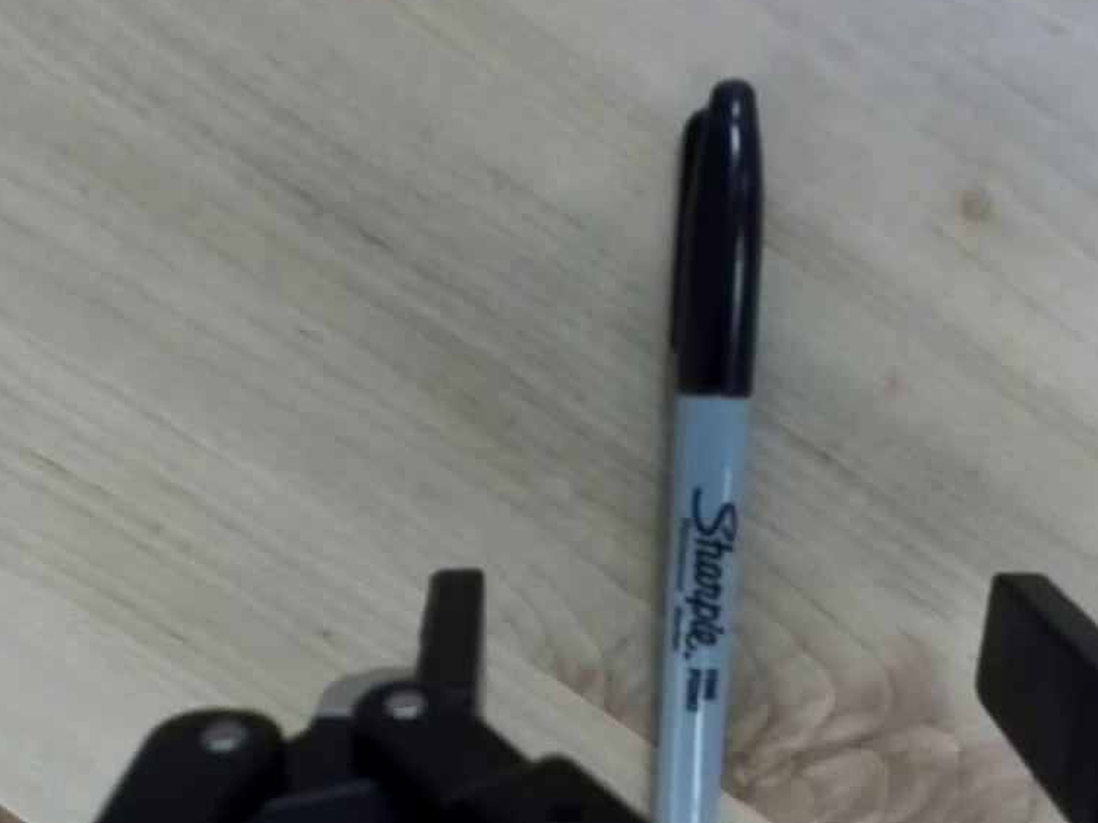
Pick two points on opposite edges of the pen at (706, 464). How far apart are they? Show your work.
Real size ≈ 1.3 cm
Edges: (669, 463), (745, 467)
Apparent size = √((745 - 669)² + (467 - 463)²) = 76 px
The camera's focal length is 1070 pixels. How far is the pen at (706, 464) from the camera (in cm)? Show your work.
Distance = focal length × real size / apparent size = 1070 × 1.3 / 76 = 18.3 cm
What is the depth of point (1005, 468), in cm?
18.3
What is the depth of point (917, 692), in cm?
18.9
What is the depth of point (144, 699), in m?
0.207
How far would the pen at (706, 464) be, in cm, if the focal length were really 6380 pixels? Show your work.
Distance = focal length × real size / apparent size = 6380 × 1.3 / 76 = 109.1 cm
